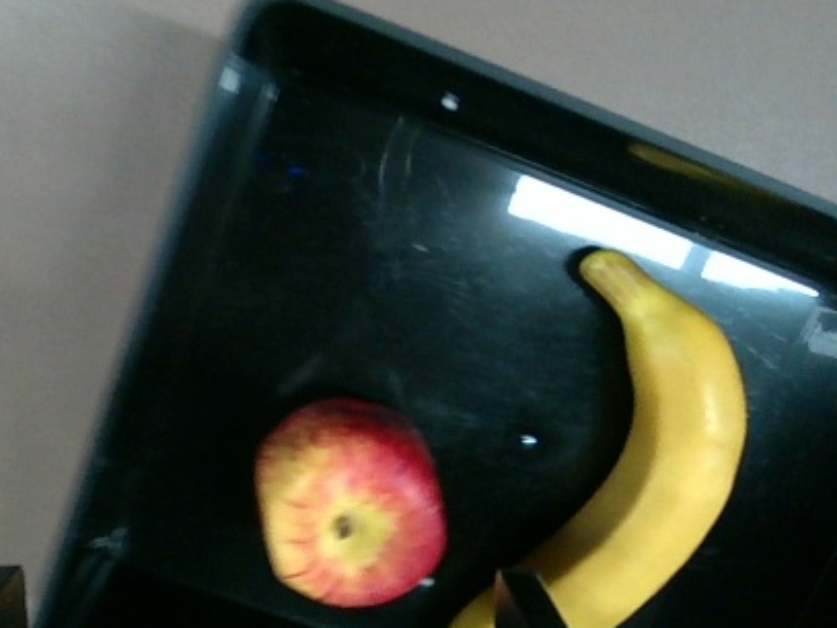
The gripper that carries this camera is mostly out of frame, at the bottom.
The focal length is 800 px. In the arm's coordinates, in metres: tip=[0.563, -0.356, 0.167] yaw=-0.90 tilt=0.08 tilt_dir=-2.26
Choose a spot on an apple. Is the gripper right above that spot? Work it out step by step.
Apple: pixel (350, 503)
Going straight down, the gripper lands at: (277, 418)
Offset right in the picture ≈ 0.026 m
Offset up in the picture ≈ -0.022 m
Picture right, in the arm's axes = (cos(yaw), sin(yaw)) = (cos(-0.90), sin(-0.90)) = (0.622, -0.783)
Picture up, in the arm's axes = (-sin(yaw), cos(yaw)) = (0.783, 0.622)
Move = offset right × picture right + offset up × picture up = 0.026 × (0.622, -0.783) + (-0.022) × (0.783, 0.622) = (-0.001, -0.034) m
Target = tip + move = (0.563, -0.356) + (-0.001, -0.034) = (0.562, -0.390) m
Length of the move = √((-0.001)² + (-0.034)²) = 0.034 m
Lined up (within 0.02 m)? 0.034 ≥ 0.02, so no
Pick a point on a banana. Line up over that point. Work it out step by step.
Banana: pixel (654, 468)
Going straight down, the gripper lands at: (277, 418)
Offset right in the picture ≈ 0.145 m
Offset up in the picture ≈ -0.025 m
Picture right, in the arm's axes = (cos(yaw), sin(yaw)) = (cos(-0.90), sin(-0.90)) = (0.622, -0.783)
Picture up, in the arm's axes = (-sin(yaw), cos(yaw)) = (0.783, 0.622)
Move = offset right × picture right + offset up × picture up = 0.145 × (0.622, -0.783) + (-0.025) × (0.783, 0.622) = (0.071, -0.129) m
Target = tip + move = (0.563, -0.356) + (0.071, -0.129) = (0.634, -0.485) m
Length of the move = √(0.071² + (-0.129)²) = 0.147 m
Lined up already (within 0.02 m)? 0.147 ≥ 0.02, so no
